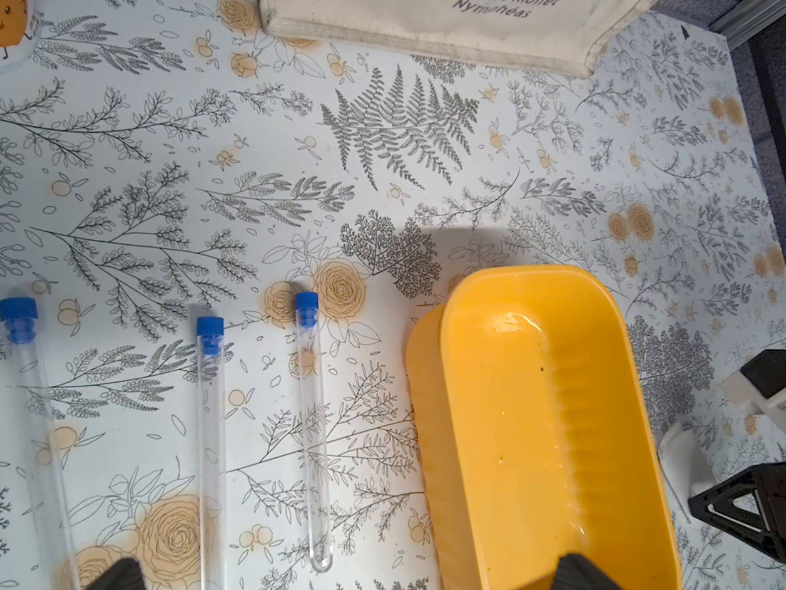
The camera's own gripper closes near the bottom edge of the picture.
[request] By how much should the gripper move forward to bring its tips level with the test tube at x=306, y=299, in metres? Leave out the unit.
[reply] 0.189
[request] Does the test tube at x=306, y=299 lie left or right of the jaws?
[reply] left
